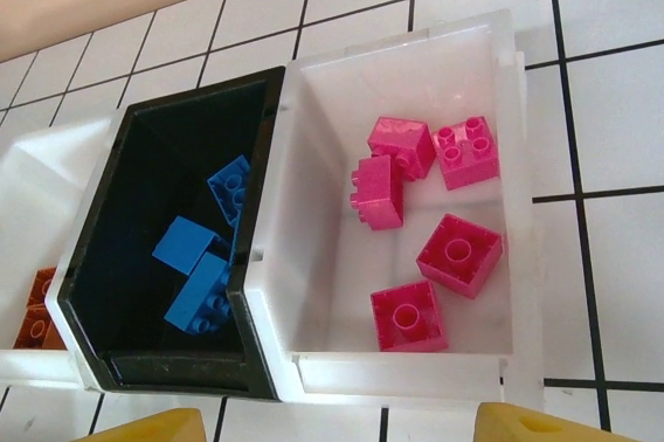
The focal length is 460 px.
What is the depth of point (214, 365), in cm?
23.9
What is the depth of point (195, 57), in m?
0.45
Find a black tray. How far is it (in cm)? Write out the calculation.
Location: (146, 151)
Edges: (163, 391), (171, 95)
Apparent size = √((171 - 163)² + (391 - 95)²) = 296 px
Physical size ≈ 18.2 cm
Depth = focal length · physical size / apparent size = 460 · 18.2 / 296 = 28.3 cm
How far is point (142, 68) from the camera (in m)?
0.48
